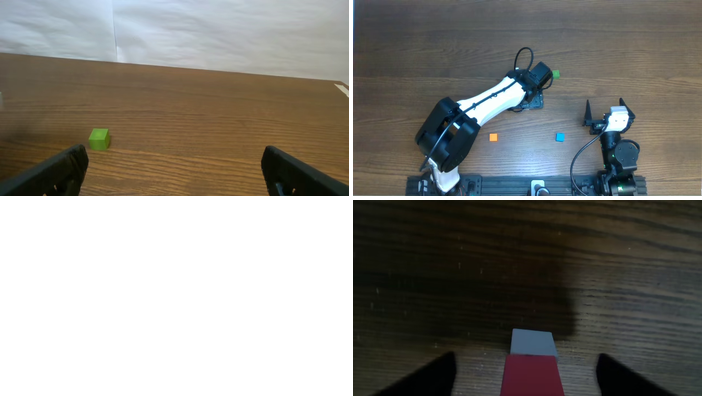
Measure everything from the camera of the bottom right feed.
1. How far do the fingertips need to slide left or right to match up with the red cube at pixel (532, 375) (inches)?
Right: 0.2 in
